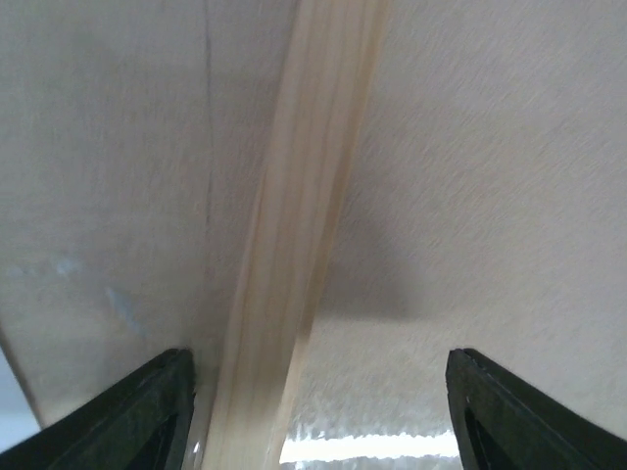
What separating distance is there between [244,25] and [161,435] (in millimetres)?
94

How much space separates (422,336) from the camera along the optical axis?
0.111 metres

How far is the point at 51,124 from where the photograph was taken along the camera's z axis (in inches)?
3.34

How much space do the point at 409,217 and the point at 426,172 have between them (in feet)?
0.043

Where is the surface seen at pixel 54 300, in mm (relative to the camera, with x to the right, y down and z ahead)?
(-62, 15, 90)

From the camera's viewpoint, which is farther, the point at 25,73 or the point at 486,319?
the point at 486,319

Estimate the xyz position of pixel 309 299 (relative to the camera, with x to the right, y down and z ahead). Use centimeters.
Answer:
(-0.2, 1.7, 10.3)

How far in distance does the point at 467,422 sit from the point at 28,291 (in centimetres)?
10.4

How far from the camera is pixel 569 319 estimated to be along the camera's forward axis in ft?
0.397

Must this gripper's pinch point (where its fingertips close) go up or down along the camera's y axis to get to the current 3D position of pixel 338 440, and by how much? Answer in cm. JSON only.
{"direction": "down", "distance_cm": 2.6}

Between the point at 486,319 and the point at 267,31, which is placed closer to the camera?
the point at 267,31

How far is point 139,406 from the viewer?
0.225 feet

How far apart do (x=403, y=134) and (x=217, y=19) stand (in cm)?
5.3

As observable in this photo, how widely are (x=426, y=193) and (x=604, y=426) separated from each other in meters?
0.107

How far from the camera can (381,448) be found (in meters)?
0.114

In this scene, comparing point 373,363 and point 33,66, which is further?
point 373,363

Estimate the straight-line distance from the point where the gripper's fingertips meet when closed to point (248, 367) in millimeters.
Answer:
20

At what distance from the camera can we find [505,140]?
0.107m

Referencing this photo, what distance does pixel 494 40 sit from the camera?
0.336ft

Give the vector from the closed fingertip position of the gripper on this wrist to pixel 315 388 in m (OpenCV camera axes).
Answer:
(-0.001, 0.009, 0.012)

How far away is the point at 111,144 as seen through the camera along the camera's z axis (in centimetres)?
8.8

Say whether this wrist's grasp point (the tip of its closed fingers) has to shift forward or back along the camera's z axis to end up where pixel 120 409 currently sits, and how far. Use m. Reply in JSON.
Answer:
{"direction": "back", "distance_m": 0.032}

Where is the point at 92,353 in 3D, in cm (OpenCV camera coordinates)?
(-5.5, 2.9, 9.4)

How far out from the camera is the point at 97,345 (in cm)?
9.4
